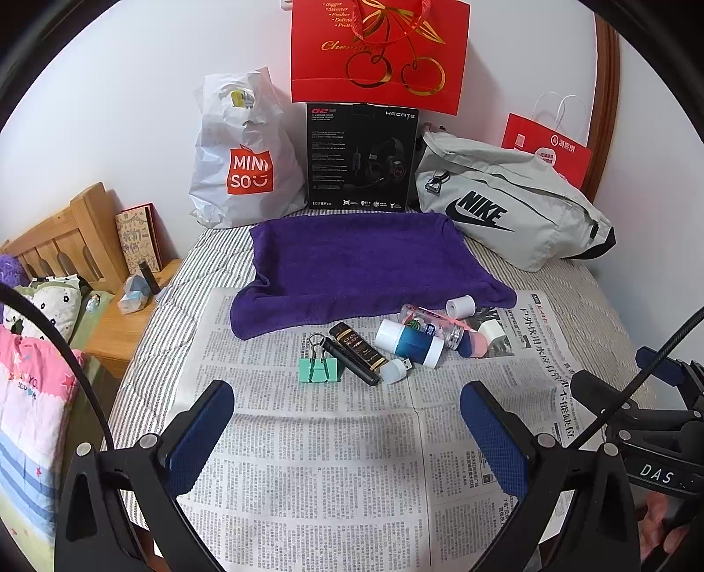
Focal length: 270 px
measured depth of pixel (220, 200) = 44.5 centimeters
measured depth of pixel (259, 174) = 40.7 centimeters
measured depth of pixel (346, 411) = 25.7 centimeters
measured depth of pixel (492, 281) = 34.6 centimeters
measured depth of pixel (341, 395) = 27.3 centimeters
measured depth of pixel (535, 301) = 36.5 centimeters
